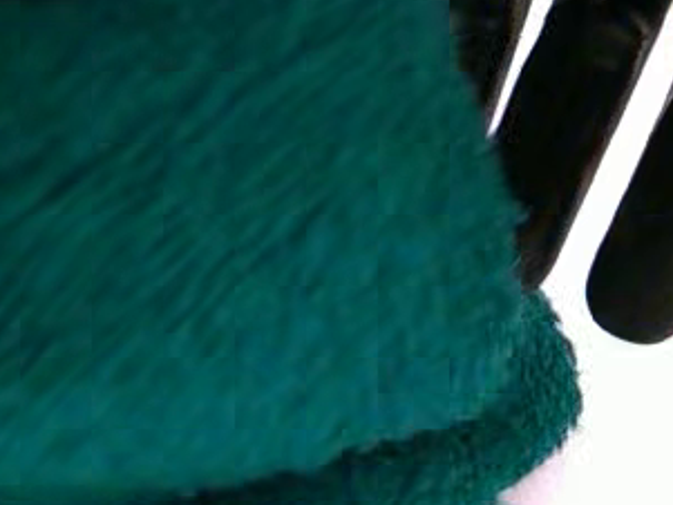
The scene depth at point (542, 126) is 13 cm.
Point (611, 184) lies at roughly 37 cm from the camera.
Seen from the camera, point (577, 68) lies at a depth of 13 cm.
The depth of point (555, 132) is 13 cm.
A string stretched from point (555, 132) to point (611, 184) would measure 25 cm.
The vector from point (577, 68) to point (542, 126) has a length of 1 cm.
